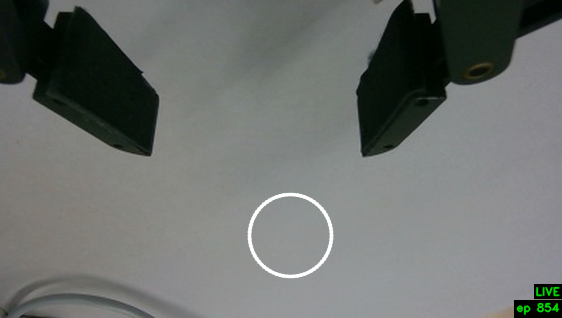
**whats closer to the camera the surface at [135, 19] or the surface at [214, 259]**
The surface at [135, 19]

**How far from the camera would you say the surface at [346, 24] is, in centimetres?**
13.4 centimeters

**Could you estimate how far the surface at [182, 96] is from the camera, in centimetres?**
14.7 centimeters

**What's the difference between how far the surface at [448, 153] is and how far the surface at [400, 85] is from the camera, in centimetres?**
11.6 centimeters

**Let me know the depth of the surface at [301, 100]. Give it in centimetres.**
15.3 centimeters

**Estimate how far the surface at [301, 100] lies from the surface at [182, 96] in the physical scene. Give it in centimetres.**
6.2 centimeters

